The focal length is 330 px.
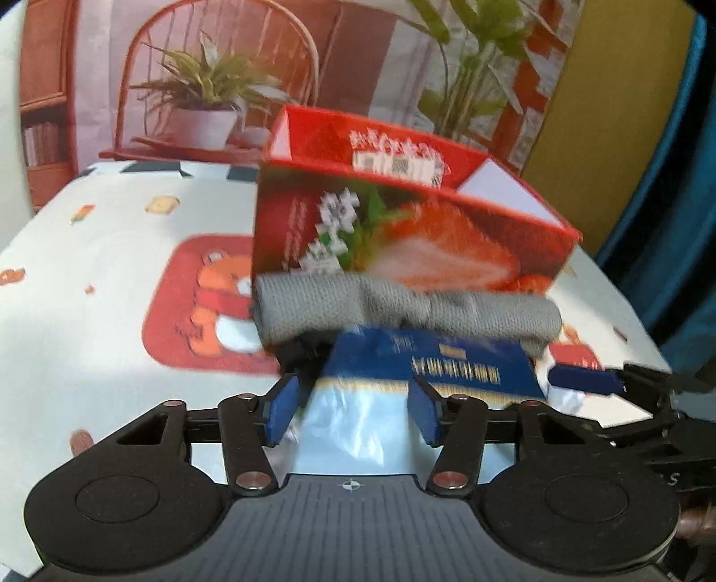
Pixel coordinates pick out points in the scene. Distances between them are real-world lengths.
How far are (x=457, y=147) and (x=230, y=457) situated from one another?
1.430ft

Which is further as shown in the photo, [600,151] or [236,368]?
[600,151]

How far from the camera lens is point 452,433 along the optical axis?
0.08 meters

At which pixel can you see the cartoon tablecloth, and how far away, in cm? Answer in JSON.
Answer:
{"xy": [90, 278], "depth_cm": 21.9}

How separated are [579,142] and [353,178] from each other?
65.6cm

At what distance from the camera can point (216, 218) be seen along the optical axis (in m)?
0.33

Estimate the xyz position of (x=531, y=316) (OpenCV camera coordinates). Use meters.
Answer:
(0.144, 0.010, 0.247)

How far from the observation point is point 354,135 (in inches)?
14.54

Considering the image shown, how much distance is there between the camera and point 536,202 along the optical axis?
0.32 meters

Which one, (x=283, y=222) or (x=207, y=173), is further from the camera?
(x=207, y=173)

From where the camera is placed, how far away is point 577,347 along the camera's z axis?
31.1cm

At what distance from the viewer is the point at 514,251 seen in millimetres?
255

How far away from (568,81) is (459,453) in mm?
790

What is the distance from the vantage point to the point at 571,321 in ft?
1.15

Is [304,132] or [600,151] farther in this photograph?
[600,151]

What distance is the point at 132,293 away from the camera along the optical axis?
0.22 metres

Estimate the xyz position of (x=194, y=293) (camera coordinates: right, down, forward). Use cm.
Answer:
(-12.4, -0.8, 24.0)

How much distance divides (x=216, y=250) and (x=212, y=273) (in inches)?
1.44
